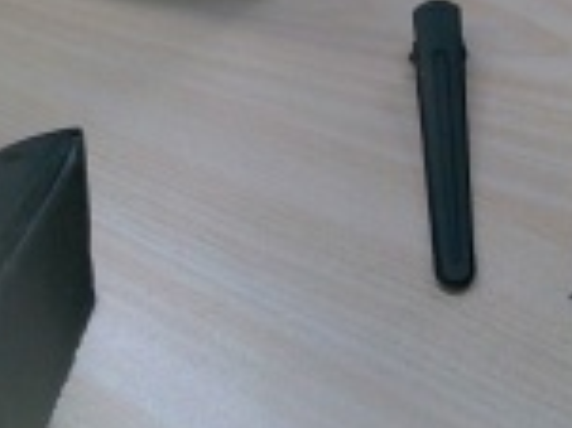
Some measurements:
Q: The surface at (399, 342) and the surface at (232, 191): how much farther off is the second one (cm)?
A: 3.2 cm.
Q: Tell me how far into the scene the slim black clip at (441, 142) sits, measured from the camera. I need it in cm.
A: 19.1 cm.
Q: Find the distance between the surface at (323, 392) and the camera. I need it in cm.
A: 16.6 cm.
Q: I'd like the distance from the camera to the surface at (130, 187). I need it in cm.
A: 20.7 cm.
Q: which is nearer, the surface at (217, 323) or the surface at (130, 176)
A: The surface at (217, 323).
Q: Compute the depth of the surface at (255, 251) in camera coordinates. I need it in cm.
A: 18.9 cm.
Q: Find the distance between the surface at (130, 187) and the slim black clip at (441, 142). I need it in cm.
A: 7.7 cm.
